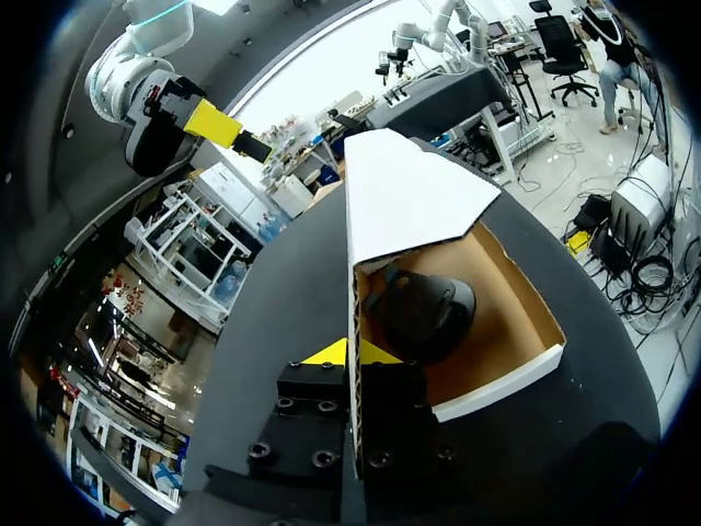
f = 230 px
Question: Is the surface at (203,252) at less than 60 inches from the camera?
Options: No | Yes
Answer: No

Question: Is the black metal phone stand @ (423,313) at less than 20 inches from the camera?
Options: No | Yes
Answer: Yes

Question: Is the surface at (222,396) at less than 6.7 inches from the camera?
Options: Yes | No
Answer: No

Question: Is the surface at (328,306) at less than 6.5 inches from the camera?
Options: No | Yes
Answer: No

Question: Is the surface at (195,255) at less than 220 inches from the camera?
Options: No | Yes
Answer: Yes

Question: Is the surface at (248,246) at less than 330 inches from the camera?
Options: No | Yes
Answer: Yes

